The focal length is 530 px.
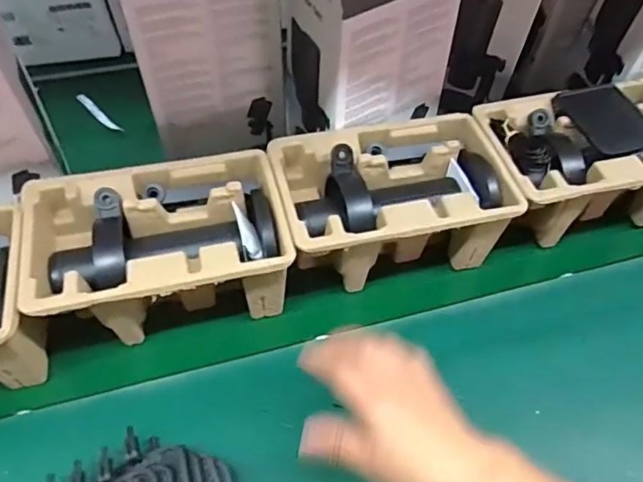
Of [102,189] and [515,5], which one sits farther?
[515,5]

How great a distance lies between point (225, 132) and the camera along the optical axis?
25.23 inches

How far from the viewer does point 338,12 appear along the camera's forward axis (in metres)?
0.47

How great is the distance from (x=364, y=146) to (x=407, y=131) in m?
0.05

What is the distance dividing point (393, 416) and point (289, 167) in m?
0.30

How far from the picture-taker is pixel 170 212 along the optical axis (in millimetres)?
523

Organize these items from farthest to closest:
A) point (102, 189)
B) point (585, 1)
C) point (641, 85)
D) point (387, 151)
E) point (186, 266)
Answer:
point (585, 1) → point (641, 85) → point (387, 151) → point (102, 189) → point (186, 266)

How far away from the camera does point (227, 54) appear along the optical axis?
1.821 feet

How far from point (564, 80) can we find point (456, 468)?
24.91 inches

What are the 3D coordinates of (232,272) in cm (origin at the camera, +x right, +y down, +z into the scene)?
(-7.6, 2.7, 45.1)

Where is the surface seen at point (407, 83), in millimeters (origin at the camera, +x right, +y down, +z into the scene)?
(93, -168, 582)

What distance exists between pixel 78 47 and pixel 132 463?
58.7cm

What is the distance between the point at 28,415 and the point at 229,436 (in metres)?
0.18

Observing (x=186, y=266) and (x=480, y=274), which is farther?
(x=480, y=274)

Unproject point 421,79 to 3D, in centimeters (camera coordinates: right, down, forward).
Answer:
(10.9, -17.6, 59.4)

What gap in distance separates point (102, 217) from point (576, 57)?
650 mm

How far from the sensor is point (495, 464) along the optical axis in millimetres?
323

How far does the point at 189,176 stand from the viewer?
53.0cm

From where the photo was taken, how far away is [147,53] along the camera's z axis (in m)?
0.53

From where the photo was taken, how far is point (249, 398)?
0.46m

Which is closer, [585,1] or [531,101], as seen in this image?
[531,101]

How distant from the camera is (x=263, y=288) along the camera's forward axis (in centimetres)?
50.1

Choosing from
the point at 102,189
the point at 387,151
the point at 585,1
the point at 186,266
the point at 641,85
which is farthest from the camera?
the point at 585,1
